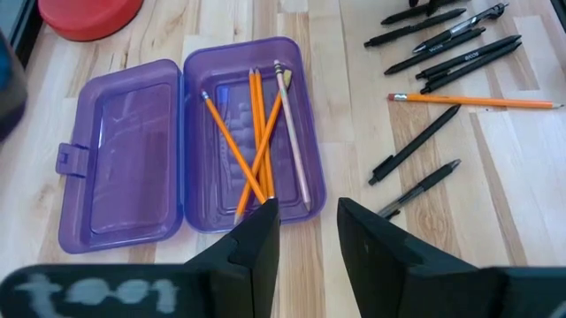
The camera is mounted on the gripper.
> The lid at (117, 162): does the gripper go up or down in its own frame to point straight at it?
down
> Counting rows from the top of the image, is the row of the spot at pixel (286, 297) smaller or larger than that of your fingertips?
larger
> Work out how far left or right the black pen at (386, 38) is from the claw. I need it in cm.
11.9 to the right
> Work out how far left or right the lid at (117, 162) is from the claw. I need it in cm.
21.1 to the left
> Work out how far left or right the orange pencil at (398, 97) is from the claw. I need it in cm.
12.3 to the right
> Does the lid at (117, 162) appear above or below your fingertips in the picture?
above
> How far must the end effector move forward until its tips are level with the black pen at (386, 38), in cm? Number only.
30.3
